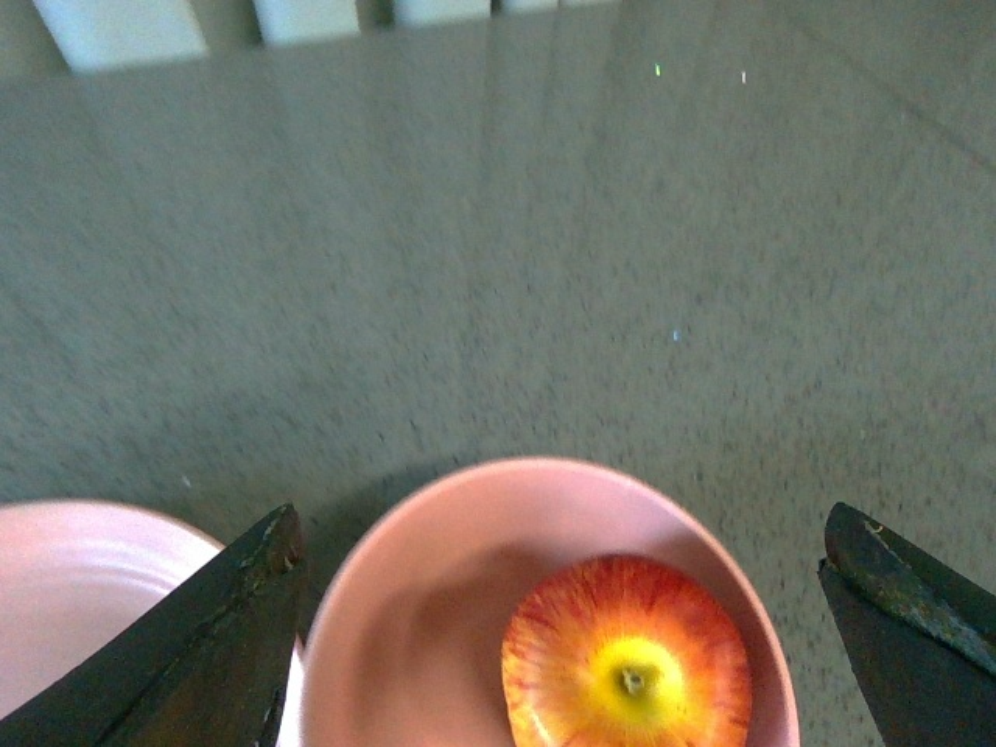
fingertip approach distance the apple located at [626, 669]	2.4 centimeters
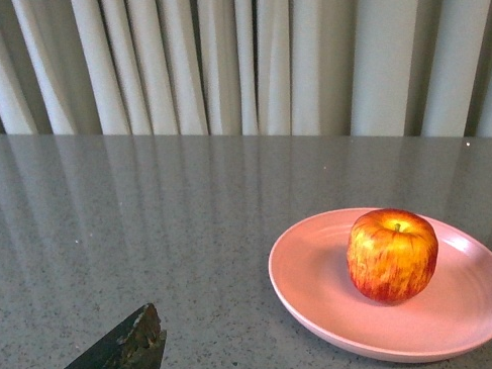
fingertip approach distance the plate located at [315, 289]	19.0 centimeters
